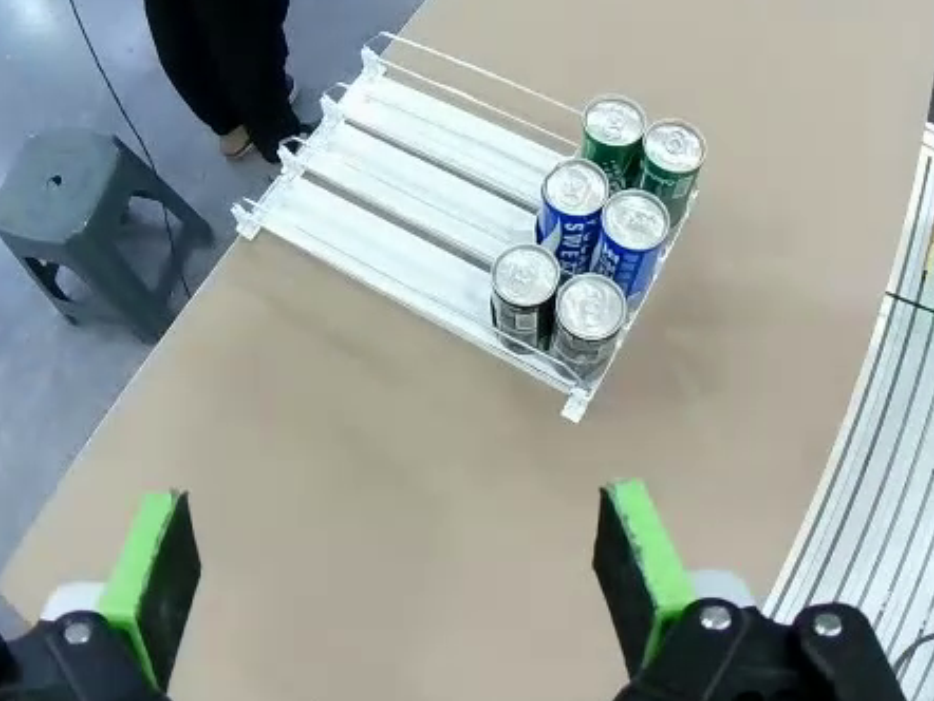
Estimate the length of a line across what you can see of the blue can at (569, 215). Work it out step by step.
Real size: about 4.5 cm
Opposite edges: (542, 210), (600, 221)
Size in the image = sqrt((600 - 542)^2 + (221 - 210)^2) = 59 px
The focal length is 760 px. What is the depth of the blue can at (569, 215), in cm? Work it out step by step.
Depth = focal length * real size / size in the image = 760 * 4.5 / 59 = 58.0 cm
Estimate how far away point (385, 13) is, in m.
2.03
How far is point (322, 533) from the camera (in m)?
0.62
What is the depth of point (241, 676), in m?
0.57
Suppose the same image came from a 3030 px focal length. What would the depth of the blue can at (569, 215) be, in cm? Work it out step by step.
Depth = focal length * real size / size in the image = 3030 * 4.5 / 59 = 231.1 cm
